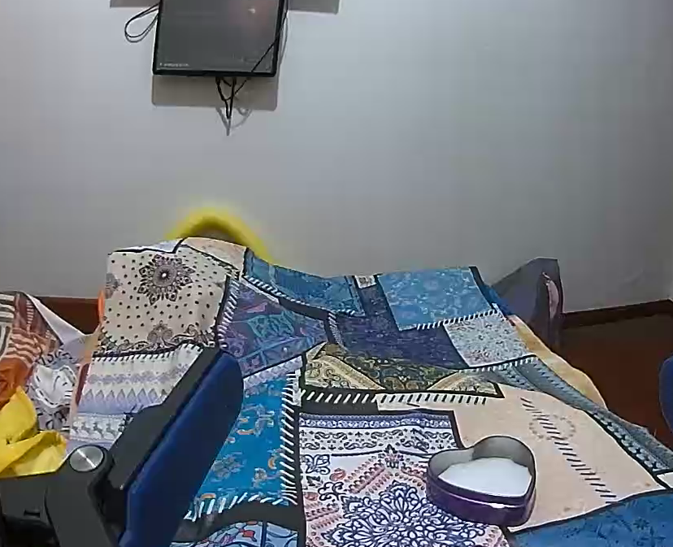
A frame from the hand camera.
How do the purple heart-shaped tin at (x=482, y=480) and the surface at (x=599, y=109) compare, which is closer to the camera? The purple heart-shaped tin at (x=482, y=480), by the look of it.
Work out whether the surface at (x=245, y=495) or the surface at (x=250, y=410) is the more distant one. The surface at (x=250, y=410), by depth.
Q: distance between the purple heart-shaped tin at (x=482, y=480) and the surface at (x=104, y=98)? My estimate is 153.2 centimeters.
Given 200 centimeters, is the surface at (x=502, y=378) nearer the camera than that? Yep.
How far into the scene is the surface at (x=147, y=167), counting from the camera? Maybe 152.8 centimeters.
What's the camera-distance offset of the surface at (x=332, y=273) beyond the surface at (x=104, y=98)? The gap is 31.3 centimeters.
